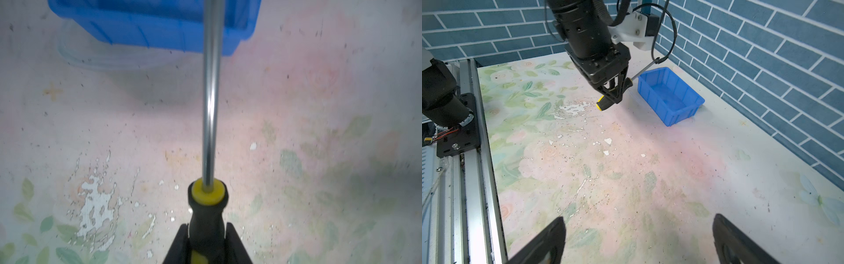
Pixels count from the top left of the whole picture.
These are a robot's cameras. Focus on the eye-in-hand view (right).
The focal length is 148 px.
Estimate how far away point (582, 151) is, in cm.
37.3
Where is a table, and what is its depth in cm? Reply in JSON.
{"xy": [627, 164], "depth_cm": 36.6}
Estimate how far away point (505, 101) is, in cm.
44.4
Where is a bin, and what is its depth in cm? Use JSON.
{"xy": [684, 114], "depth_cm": 44.6}
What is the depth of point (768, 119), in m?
0.494
